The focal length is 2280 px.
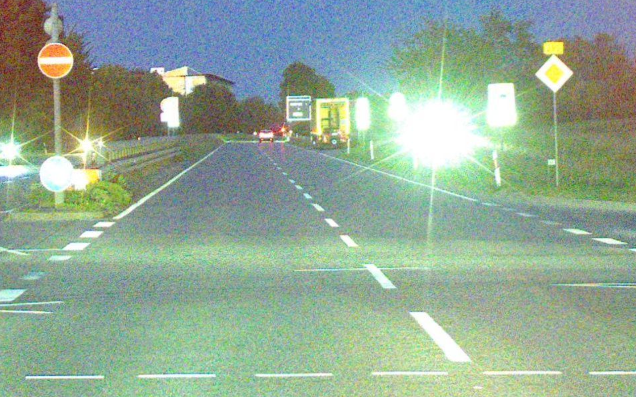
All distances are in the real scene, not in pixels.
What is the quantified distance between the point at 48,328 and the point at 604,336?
4195 millimetres

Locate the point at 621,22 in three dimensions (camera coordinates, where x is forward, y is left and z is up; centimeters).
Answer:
(4982, -660, 379)

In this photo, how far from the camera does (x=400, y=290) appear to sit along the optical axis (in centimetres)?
2129

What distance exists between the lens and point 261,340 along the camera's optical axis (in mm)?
16353

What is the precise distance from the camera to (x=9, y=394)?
42.7 ft

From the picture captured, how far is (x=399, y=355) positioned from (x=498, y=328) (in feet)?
7.71

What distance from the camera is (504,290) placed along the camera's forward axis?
2132cm

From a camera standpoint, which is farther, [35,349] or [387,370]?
[35,349]

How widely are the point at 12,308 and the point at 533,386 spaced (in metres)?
6.95

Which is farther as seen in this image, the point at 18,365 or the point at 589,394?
the point at 18,365

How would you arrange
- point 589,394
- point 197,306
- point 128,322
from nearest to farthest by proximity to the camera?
point 589,394, point 128,322, point 197,306

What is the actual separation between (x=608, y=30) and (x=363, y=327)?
3325 cm

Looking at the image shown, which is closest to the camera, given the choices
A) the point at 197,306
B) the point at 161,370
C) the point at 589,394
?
the point at 589,394

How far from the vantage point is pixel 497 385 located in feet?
44.4

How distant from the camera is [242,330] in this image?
56.5 feet

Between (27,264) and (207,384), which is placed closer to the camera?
(207,384)

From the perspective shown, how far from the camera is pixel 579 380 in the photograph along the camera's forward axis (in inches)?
545

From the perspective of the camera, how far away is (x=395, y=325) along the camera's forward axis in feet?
57.7

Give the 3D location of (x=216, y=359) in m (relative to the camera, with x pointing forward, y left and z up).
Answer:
(15.10, 0.67, -1.06)

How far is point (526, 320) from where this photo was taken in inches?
716

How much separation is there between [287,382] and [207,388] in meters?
0.49

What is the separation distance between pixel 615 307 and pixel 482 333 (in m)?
2.80

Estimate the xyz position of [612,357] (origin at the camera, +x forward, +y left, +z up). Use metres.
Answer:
(15.26, -1.95, -1.05)
